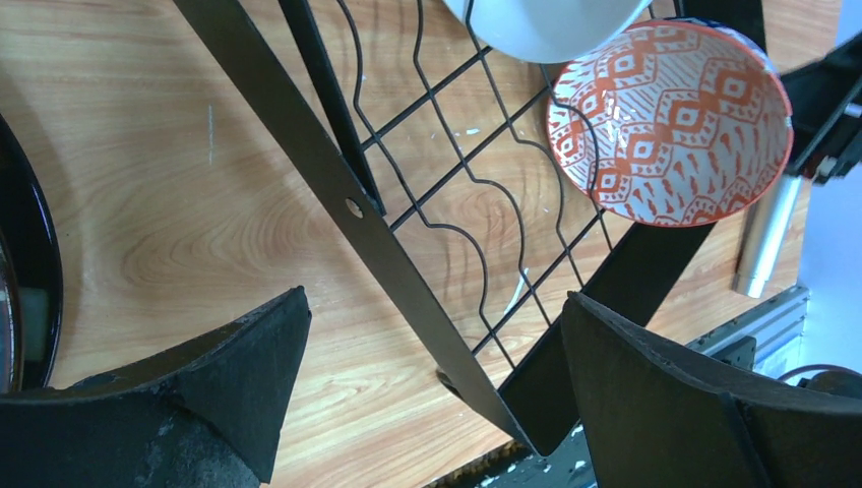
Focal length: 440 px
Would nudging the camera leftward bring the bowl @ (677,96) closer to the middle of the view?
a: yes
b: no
b

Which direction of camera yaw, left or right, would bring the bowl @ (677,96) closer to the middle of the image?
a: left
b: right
b

